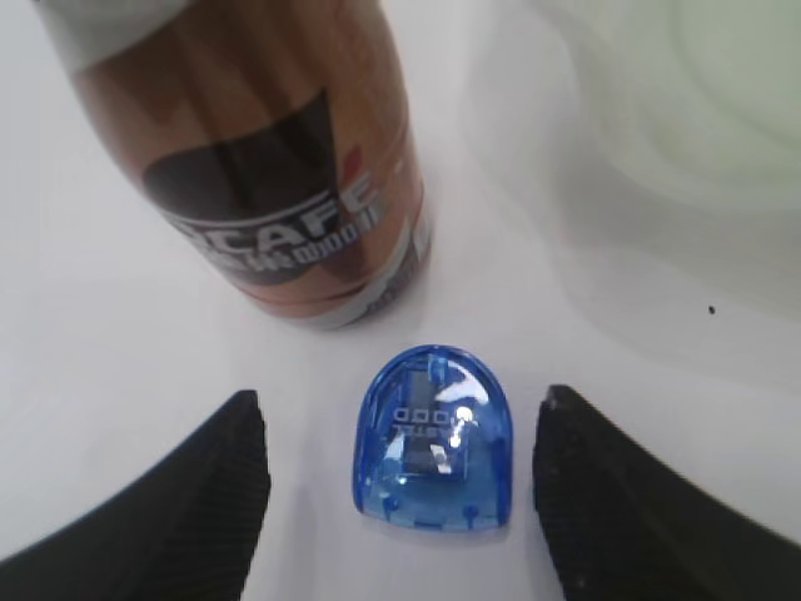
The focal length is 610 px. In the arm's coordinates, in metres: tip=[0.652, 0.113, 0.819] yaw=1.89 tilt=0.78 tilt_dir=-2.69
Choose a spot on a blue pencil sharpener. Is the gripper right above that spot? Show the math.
Blue pencil sharpener: at (433, 438)
Going straight down, the gripper lands at: (408, 418)
Gap right in the image ≈ 0.006 m
Gap up in the image ≈ -0.005 m
Image right, in the arm's axes = (cos(yaw), sin(yaw)) = (cos(1.89), sin(1.89)) = (-0.314, 0.949)
Image up, in the arm's axes = (-sin(yaw), cos(yaw)) = (-0.949, -0.314)
Move = gap right × image right + gap up × image up = 0.006 × (-0.314, 0.949) + (-0.005) × (-0.949, -0.314) = (0.003, 0.007) m
New position = tip + move = (0.652, 0.113) + (0.003, 0.007) = (0.655, 0.120) m
Distance to move = √(0.003² + 0.007²) = 0.008 m
Lined up (within 0.02 m)? 0.008 < 0.02, so yes
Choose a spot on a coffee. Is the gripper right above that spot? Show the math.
Coffee: at (275, 163)
Going straight down, the gripper lands at: (408, 418)
Gap right in the image ≈ -0.015 m
Gap up in the image ≈ 0.033 m
Image right, in the arm's axes = (cos(yaw), sin(yaw)) = (cos(1.89), sin(1.89)) = (-0.314, 0.949)
Image up, in the arm's axes = (-sin(yaw), cos(yaw)) = (-0.949, -0.314)
Move = gap right × image right + gap up × image up = -0.015 × (-0.314, 0.949) + 0.033 × (-0.949, -0.314) = (-0.027, -0.025) m
New position = tip + move = (0.652, 0.113) + (-0.027, -0.025) = (0.625, 0.088) m
Distance to move = √((-0.027)² + (-0.025)²) = 0.037 m
Lined up (within 0.02 m)? 0.037 ≥ 0.02, so no
